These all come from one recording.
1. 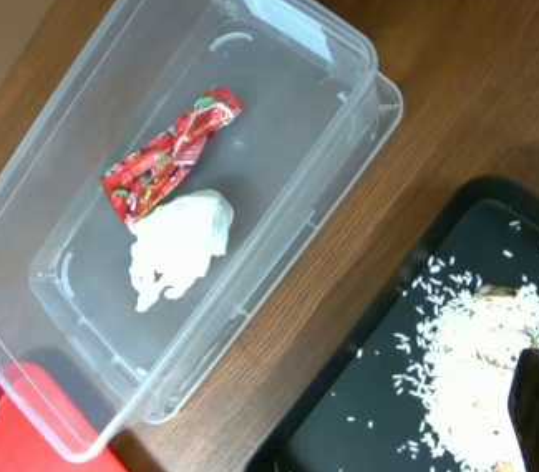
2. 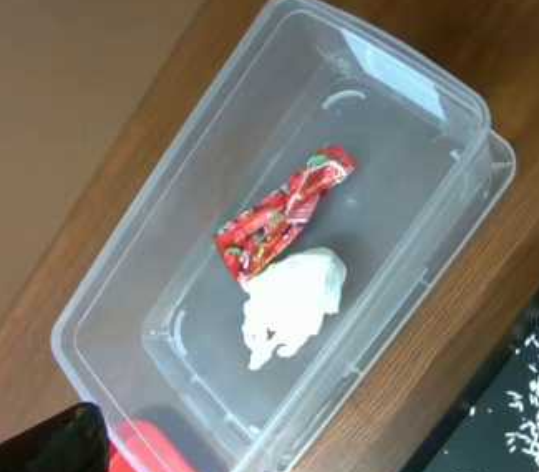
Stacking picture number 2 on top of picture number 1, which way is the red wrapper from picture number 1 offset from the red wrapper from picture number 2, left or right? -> left
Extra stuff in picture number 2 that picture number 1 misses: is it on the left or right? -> left
